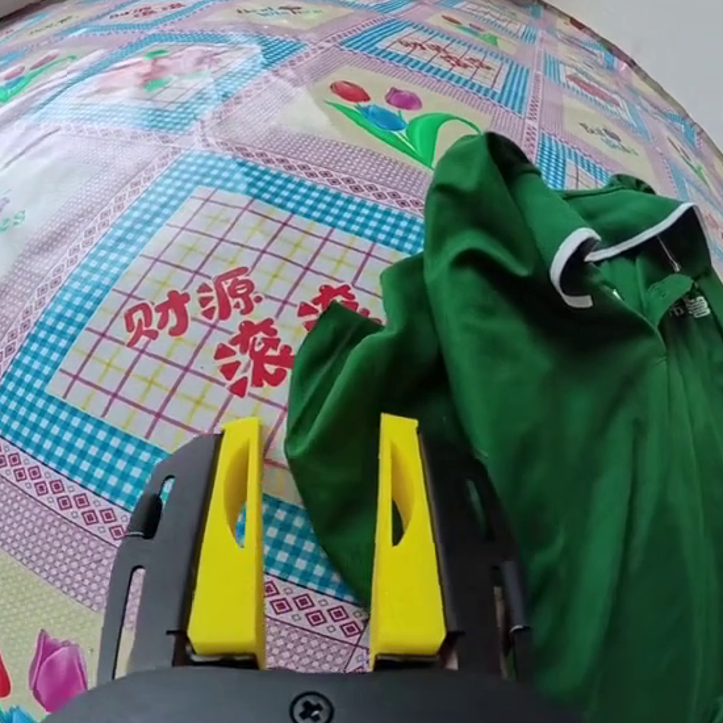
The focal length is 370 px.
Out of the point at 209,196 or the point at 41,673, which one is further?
the point at 209,196

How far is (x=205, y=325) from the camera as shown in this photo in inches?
8.59

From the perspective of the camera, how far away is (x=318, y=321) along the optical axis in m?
0.218

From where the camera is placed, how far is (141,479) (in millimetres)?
173

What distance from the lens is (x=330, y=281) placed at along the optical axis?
0.247 meters

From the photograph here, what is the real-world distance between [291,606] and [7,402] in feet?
0.731

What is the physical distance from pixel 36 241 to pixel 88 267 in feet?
0.233

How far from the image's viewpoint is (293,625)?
154 millimetres

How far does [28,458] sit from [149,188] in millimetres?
223

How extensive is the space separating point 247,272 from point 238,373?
7.3 centimetres

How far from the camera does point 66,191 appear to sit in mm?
244

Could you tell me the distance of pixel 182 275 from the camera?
0.752 feet

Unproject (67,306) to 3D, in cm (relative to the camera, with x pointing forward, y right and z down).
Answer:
(20.4, -19.8, -4.6)

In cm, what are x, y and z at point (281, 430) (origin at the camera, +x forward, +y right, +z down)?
(19.9, -4.4, 3.8)

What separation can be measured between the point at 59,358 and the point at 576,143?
65.1cm

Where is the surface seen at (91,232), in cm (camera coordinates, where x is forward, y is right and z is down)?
(23.2, -20.2, -10.9)

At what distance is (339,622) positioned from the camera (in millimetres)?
159

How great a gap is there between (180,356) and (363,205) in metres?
0.181

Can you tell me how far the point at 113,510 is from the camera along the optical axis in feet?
0.529

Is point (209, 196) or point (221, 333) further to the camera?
point (209, 196)
